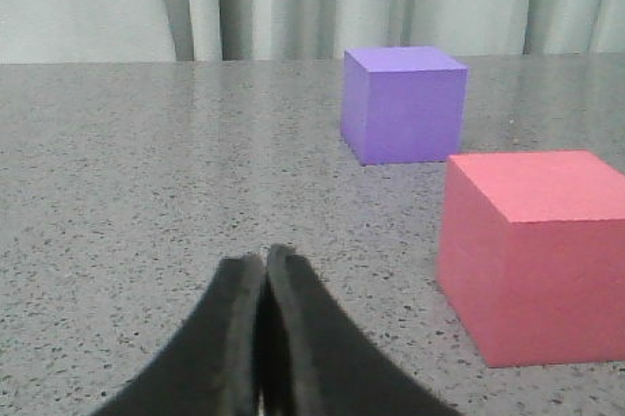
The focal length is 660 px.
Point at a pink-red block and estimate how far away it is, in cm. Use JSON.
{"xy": [556, 251], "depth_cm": 22.3}
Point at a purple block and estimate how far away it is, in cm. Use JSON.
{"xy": [403, 98], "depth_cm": 39.6}
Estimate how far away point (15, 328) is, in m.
0.259
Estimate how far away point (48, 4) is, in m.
0.626
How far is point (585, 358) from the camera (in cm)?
24.0
